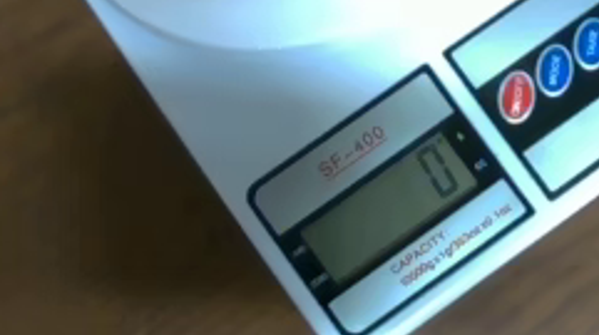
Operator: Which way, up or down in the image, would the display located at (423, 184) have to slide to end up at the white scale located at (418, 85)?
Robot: up
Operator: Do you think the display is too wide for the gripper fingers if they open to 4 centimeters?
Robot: nope
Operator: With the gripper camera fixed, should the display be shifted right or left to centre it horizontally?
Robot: left
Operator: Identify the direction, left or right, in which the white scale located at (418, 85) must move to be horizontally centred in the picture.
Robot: left
